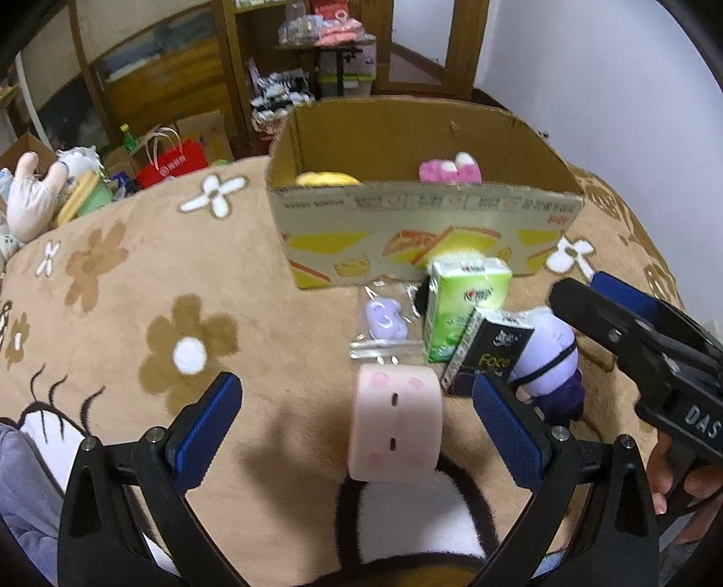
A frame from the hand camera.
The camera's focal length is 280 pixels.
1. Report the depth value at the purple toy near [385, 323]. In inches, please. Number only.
8.3
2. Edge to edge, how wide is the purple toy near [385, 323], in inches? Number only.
1.1
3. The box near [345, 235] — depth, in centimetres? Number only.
18.4
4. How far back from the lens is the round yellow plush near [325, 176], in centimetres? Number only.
23.5
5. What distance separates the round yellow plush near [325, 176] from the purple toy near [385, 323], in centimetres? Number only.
14.0
